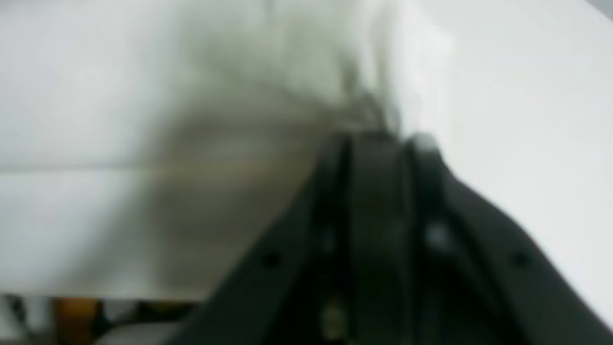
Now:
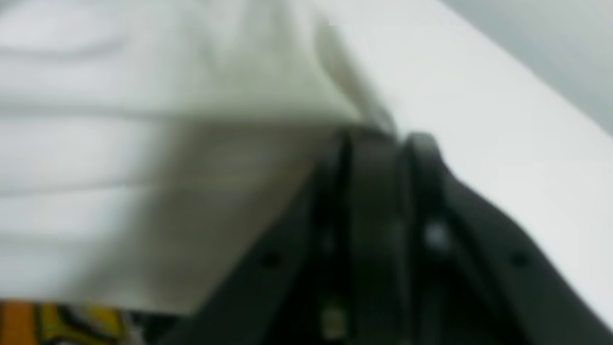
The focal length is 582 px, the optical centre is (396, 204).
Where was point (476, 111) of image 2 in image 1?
[522, 31]
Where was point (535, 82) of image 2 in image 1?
[580, 0]
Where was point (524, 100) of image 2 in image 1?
[570, 19]
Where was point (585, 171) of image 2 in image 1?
out of view
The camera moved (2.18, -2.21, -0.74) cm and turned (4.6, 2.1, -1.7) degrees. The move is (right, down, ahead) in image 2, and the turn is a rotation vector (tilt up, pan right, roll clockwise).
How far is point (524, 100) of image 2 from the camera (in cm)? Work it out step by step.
Same point in image 1: (570, 19)
Lens distortion: small
Without the rotation = (570, 19) rotated by (-4.6, -2.1, 1.7) degrees = (548, 76)
Disparity in x = 548 − 524 = 24 px
Pixels from centre = 548 − 396 = 152 px
Depth = (focal length × move right − pixels from centre × move ahead) / disparity = (582 × 2.18 − 152 × (-0.74)) / 24 = (1268.76 − (-112.48)) / 24 = 1381.24 / 24 = 57.6 cm
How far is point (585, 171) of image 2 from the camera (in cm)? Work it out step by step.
Same point in image 1: out of view, so can't triangulate
Depth by eye ≈ 57.0 cm
